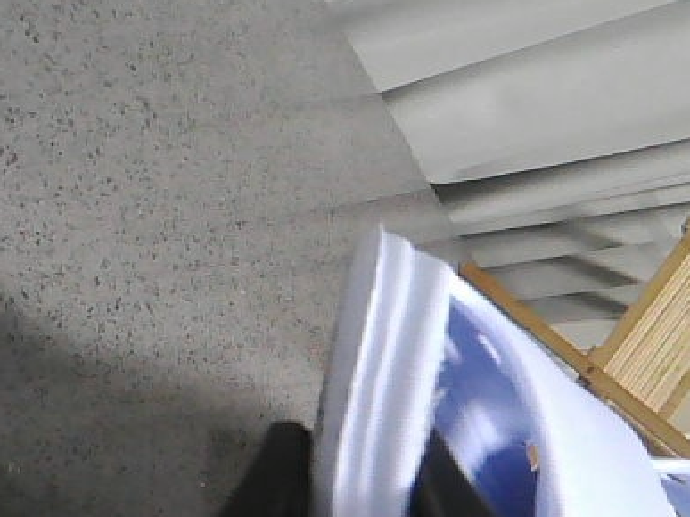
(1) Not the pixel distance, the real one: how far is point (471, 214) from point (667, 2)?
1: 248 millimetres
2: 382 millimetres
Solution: 2: 382 millimetres
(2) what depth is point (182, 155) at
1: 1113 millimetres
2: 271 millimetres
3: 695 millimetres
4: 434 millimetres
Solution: 4: 434 millimetres
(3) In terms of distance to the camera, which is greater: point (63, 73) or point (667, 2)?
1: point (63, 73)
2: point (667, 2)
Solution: 2: point (667, 2)
